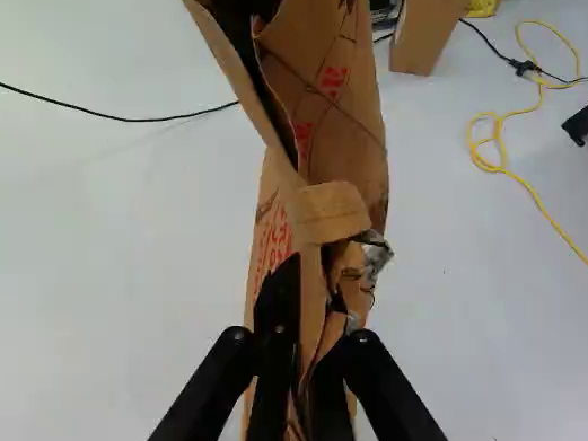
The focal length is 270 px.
the depth at pixel [154, 353]?
[A] 77 centimetres
[B] 54 centimetres
[C] 38 centimetres
[A]
How far from the camera would you say pixel [520, 395] is?
[A] 36 centimetres
[B] 73 centimetres
[B]
If I'm looking through this camera, how far away is pixel [526, 438]?
[A] 69 centimetres
[B] 149 centimetres
[A]
Who's closer to the camera, pixel [89, 37] or pixel [512, 439]?
[A] pixel [512, 439]
[B] pixel [89, 37]
[A]
Please report the distance between the lens and pixel [117, 204].
[A] 28 centimetres
[B] 96 centimetres
[C] 52 centimetres
[B]
Estimate, in the real 3D scene, the distance from pixel [526, 438] to pixel [154, 353].
[A] 44 centimetres
[B] 68 centimetres
[C] 106 centimetres
[C]
how far away is pixel [439, 297] from the camera in this shot
[A] 40 centimetres
[B] 84 centimetres
[B]
How far from pixel [439, 297] is pixel [520, 395]?
[A] 33 centimetres
[B] 63 centimetres
[C] 121 centimetres
[D] 17 centimetres
[A]
